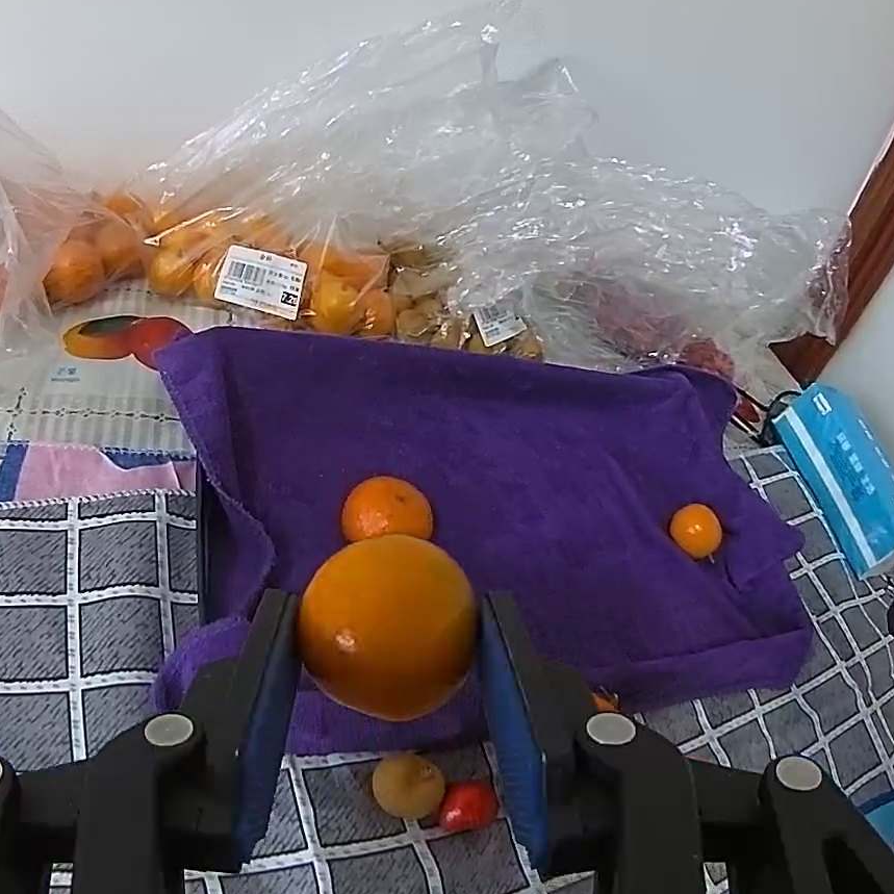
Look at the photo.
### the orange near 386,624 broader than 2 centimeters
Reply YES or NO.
YES.

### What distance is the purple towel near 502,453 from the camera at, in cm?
Around 37.3 centimeters.

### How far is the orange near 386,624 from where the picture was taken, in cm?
Around 10.5 centimeters.

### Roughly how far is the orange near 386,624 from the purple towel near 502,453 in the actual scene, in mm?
Around 278 millimeters.

